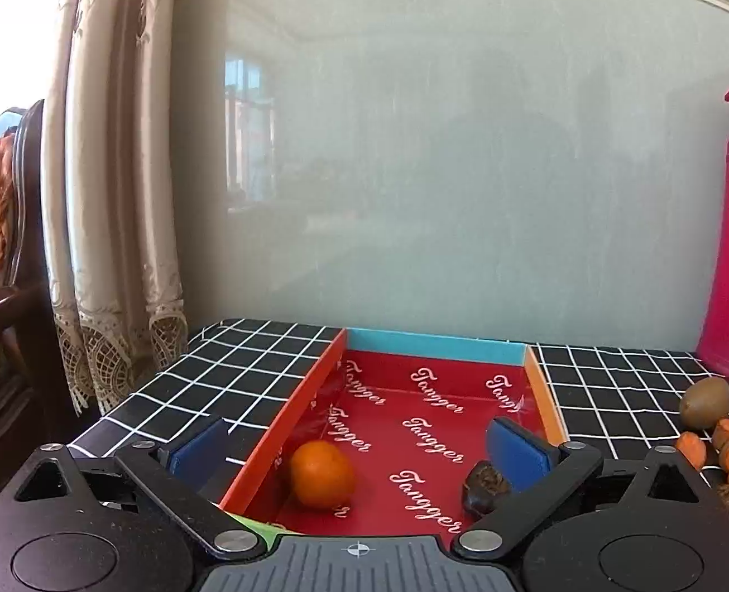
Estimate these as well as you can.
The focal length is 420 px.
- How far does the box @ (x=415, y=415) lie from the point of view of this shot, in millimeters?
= 339
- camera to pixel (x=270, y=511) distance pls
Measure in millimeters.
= 210
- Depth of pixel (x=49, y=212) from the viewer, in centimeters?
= 45.0
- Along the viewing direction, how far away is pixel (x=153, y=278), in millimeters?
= 547
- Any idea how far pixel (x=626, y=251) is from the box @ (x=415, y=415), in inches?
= 14.7
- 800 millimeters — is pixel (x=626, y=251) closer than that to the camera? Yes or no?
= Yes.
